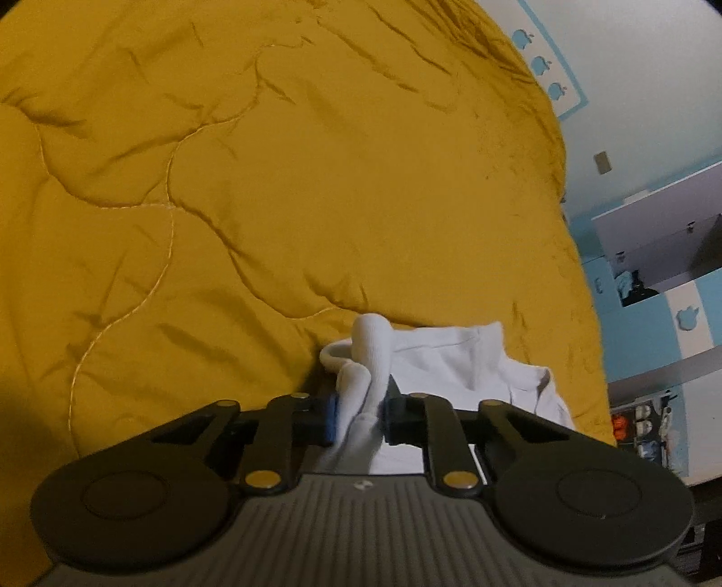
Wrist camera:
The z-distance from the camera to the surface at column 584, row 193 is 188 centimetres.
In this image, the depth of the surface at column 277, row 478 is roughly 6 centimetres.
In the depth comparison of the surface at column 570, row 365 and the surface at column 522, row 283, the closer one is the surface at column 522, row 283.
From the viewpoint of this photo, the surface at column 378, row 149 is 23 centimetres away.
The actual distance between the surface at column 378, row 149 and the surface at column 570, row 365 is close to 43 centimetres.
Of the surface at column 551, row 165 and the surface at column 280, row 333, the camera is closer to the surface at column 280, row 333.
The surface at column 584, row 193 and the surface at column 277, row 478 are 254 centimetres apart.
